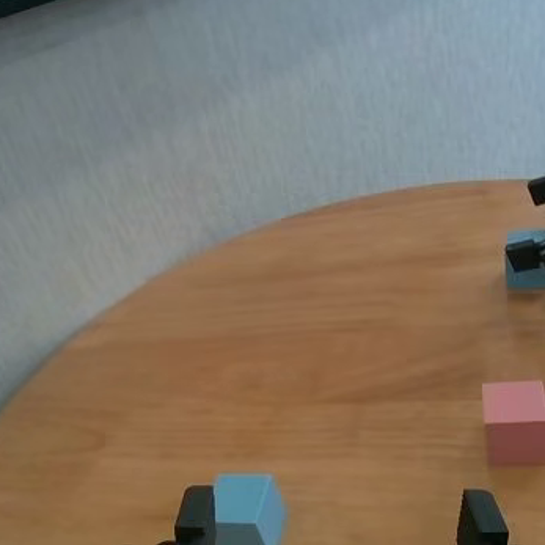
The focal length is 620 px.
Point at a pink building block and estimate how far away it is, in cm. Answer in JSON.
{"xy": [517, 421], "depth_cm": 29.7}
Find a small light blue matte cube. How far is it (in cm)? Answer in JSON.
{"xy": [248, 500], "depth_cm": 29.8}
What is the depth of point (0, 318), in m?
0.49
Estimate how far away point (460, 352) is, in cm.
39.4
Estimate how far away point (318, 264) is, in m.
0.53
